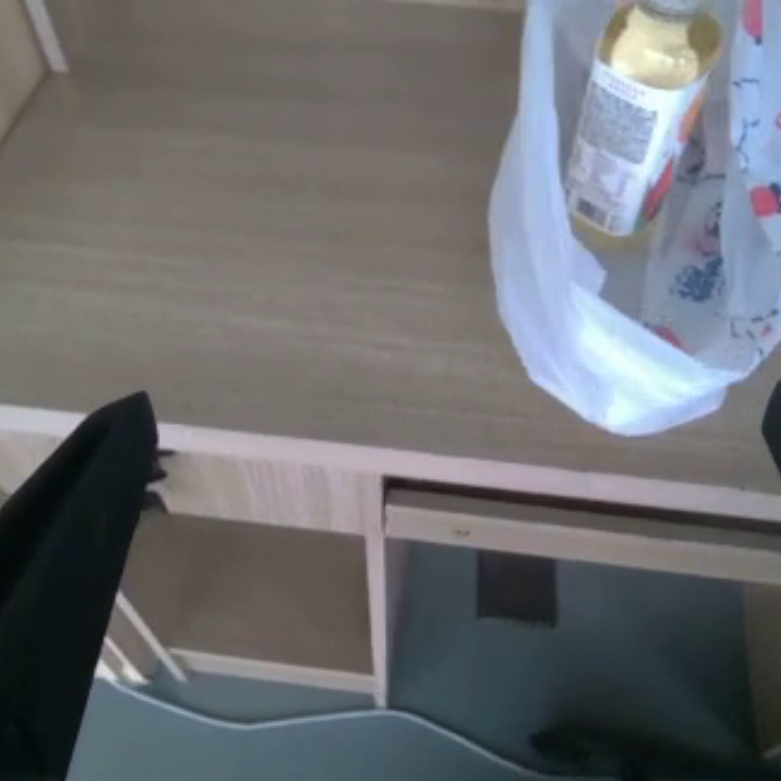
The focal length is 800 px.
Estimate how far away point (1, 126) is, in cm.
59.8
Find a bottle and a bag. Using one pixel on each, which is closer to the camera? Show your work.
Bottle: at (659, 47), depth ≈ 43.5 cm
Bag: at (707, 273), depth ≈ 51.8 cm
Depths: 43.5 < 51.8
Answer: bottle
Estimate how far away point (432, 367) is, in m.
0.490
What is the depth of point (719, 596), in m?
1.178
